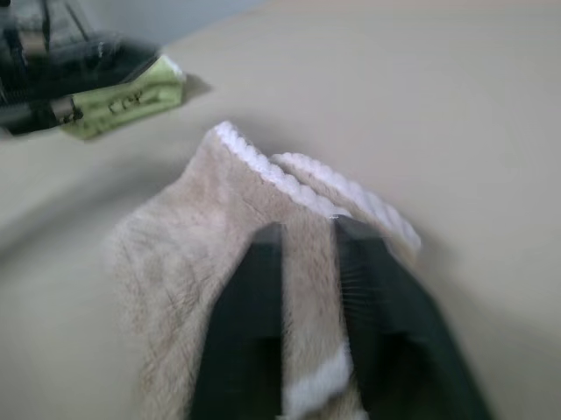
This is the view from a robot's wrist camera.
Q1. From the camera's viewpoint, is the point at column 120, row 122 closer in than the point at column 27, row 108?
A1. no

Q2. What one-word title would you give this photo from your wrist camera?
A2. Towel

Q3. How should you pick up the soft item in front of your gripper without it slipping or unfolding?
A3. Pinch through all of its layers with a firm grip and lift it slowly.

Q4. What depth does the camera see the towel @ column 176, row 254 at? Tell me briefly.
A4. Somewhere near 194 mm.

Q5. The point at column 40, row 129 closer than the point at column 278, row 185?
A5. no

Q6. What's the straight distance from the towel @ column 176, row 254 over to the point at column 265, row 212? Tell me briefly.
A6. Just about 58 mm.

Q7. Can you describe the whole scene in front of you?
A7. A beige cloth with white edging lies folded on a pale, plain surface, with my dark gripper fingers in front of it. In the upper left there is a blurry black object beside something yellow-green with dark markings. The rest of the surface in view looks clear.

